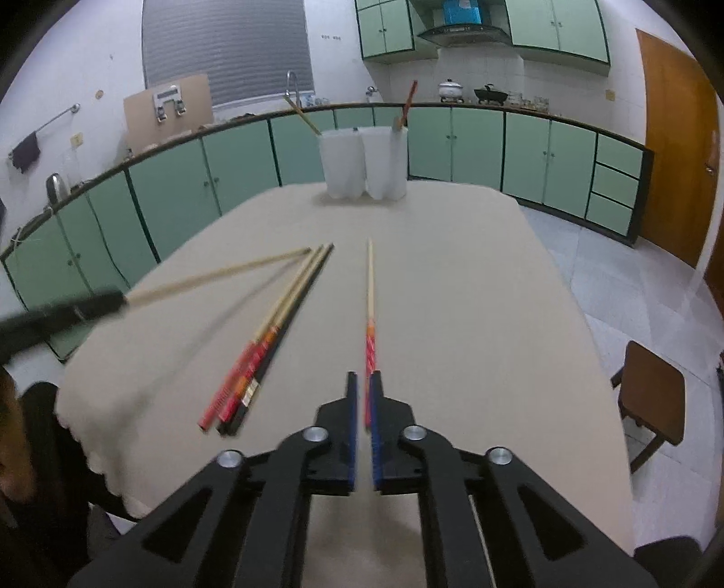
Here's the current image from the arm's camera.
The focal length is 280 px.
Prompt: For the spot at (446,219) and the spot at (249,418), which is farther from the camera?
Response: spot at (446,219)

Prompt: Along the viewing direction, how far away is the spot at (494,206) in centimetres? Digits only.
Response: 40.9

Prompt: Which object has the greater depth, the spot at (287,173) or the spot at (286,402)?
Response: spot at (287,173)

Prompt: Where along the depth axis is the spot at (577,305), counting from the camera in centimetres? Digits only.
Response: 20.8

Prompt: Range to the spot at (470,123) in centimetres? Digits only.
Response: 173.9

Prompt: How far is the spot at (446,219) away from the spot at (470,123) in centimetres? Digits only.
Response: 206.6

